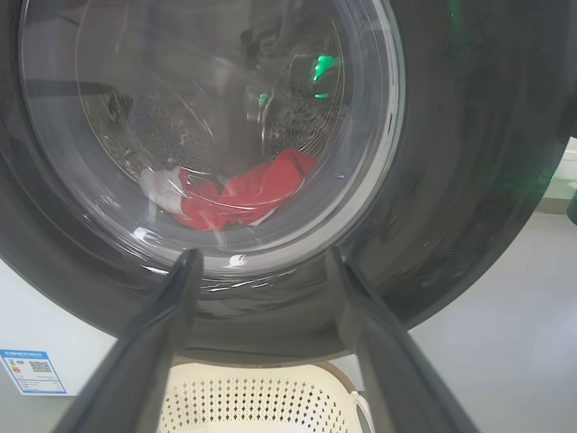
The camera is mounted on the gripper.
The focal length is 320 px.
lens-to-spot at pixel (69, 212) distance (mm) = 307
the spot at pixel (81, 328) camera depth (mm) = 392
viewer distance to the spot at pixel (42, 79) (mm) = 265
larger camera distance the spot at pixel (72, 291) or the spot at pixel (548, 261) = spot at pixel (548, 261)
